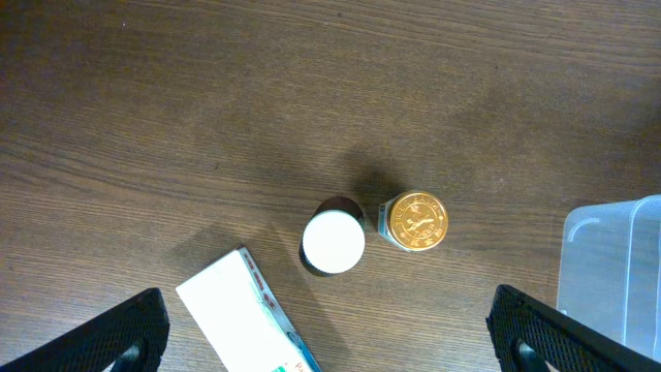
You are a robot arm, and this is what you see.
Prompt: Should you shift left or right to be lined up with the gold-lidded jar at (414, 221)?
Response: right

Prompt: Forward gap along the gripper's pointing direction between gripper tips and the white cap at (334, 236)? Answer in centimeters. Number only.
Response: 6.4

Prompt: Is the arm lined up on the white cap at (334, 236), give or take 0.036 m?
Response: yep

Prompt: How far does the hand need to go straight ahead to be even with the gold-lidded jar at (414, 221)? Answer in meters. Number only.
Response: 0.117

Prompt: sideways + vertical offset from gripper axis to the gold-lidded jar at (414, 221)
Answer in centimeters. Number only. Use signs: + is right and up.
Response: 5.5, -4.5

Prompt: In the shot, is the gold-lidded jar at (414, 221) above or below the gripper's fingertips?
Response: above

